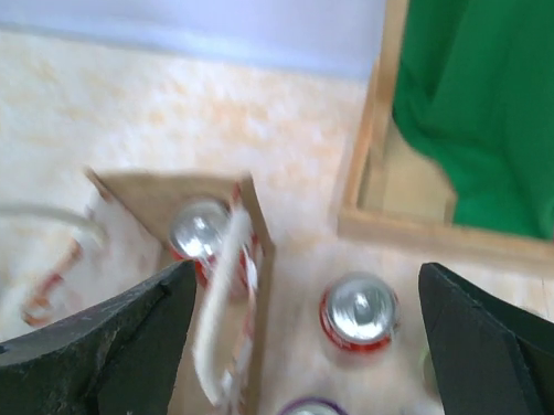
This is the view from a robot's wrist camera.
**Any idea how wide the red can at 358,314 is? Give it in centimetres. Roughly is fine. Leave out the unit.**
6

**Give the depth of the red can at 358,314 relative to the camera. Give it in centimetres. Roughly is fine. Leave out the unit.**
33

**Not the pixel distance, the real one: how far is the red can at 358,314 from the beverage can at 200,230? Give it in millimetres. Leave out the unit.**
147

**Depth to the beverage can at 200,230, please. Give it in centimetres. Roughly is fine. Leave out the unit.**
36

